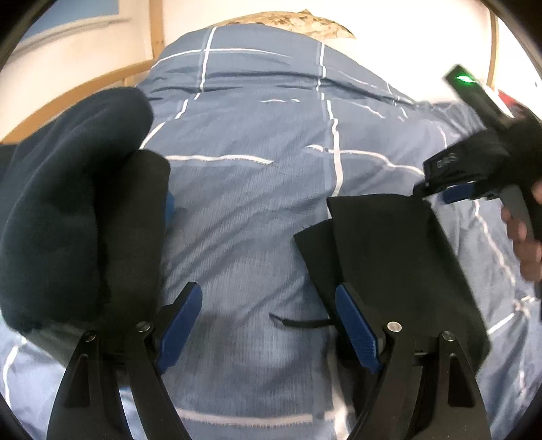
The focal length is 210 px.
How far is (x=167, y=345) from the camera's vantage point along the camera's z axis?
0.212 ft

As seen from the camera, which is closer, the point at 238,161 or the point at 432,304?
the point at 432,304

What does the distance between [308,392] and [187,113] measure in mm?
488

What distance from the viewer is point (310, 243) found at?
17.1 centimetres

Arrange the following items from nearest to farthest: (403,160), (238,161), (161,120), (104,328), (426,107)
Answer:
(104,328) → (238,161) → (403,160) → (161,120) → (426,107)

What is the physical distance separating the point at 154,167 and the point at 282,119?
9.54 inches

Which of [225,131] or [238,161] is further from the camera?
[225,131]

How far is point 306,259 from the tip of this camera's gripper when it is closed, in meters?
0.049

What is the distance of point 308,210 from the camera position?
21.0 cm

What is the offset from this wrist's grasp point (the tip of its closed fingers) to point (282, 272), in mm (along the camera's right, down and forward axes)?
(12, 0, 38)

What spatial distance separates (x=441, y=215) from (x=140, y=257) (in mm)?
341

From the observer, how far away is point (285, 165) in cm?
23.8

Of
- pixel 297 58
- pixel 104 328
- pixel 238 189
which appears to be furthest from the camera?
pixel 297 58

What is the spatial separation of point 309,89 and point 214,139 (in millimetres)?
399

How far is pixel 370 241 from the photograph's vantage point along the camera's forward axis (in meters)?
0.162

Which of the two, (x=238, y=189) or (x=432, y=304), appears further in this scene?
(x=238, y=189)

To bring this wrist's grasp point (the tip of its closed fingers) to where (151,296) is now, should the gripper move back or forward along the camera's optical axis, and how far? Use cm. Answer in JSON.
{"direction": "back", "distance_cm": 2.6}

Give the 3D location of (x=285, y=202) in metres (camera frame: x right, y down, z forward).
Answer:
(0.017, -0.028, 0.213)

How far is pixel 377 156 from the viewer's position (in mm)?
254

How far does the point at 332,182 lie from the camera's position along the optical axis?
22.8 centimetres

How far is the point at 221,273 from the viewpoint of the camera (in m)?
0.162

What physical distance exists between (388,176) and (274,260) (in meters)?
0.211

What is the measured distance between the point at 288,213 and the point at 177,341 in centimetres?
15.8

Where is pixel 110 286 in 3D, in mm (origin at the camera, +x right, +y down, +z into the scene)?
(-78, 28, 79)

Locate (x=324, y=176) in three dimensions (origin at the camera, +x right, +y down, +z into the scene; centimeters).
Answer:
(6.5, -6.2, 23.1)

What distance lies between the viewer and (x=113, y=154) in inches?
3.76

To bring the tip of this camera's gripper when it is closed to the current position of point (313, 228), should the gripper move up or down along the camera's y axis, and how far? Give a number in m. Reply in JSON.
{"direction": "up", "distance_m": 0.036}
